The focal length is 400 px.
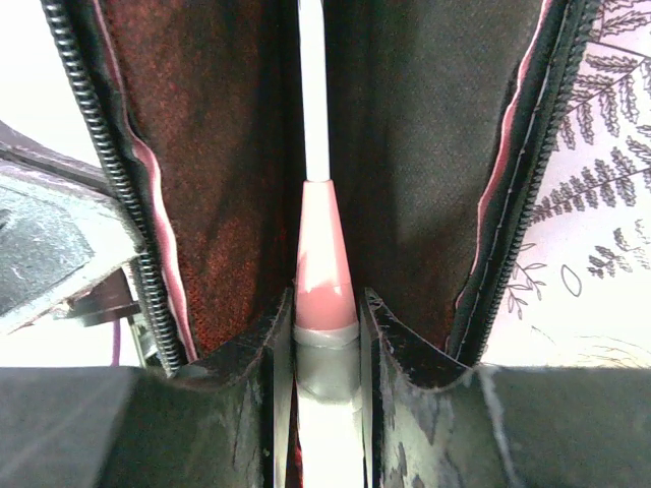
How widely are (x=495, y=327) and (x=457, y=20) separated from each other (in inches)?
3.85

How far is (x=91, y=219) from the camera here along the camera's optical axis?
0.283 feet

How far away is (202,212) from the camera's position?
109mm

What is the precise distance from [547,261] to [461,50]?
0.066 meters

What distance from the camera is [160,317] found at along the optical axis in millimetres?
102

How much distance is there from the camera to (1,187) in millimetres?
92

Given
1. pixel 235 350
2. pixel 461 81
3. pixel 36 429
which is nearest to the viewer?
pixel 36 429

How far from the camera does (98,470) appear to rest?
29 millimetres

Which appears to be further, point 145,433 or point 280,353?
point 280,353

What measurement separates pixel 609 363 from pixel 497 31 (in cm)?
9.5

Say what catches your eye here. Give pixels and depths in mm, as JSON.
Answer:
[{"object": "case", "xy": [224, 153], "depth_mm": 118}]

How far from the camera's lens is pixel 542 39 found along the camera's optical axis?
3.83 inches

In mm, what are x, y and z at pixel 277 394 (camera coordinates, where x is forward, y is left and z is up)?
(86, 11, -32)

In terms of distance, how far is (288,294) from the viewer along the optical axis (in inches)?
5.37

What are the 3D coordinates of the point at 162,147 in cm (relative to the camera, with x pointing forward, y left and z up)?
(9.2, 3.9, 2.3)

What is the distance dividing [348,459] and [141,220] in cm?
10.1

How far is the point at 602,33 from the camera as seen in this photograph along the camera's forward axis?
96 millimetres

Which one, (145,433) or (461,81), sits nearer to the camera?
(145,433)
